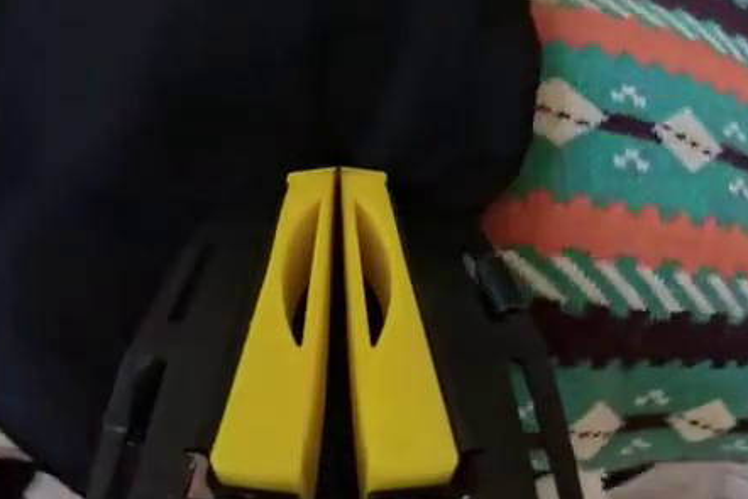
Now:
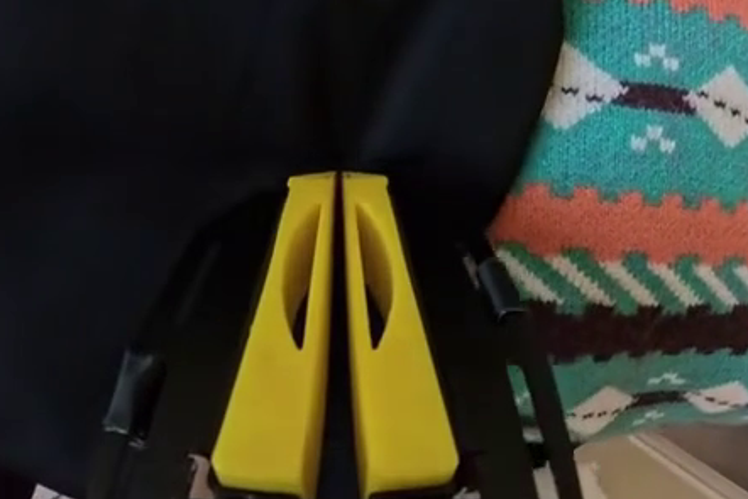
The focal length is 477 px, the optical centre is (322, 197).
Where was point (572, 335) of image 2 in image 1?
[573, 337]
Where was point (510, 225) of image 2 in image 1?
[515, 225]
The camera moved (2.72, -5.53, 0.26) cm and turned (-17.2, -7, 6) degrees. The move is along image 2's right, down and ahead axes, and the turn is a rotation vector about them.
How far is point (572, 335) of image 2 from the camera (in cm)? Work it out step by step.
In image 1: (573, 337)
Lens distortion: too large to triangulate
Depth by eye ≈ 15.2 cm
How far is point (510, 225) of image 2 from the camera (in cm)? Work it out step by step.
In image 1: (515, 225)
Lens distortion: too large to triangulate
Depth by eye ≈ 14.8 cm
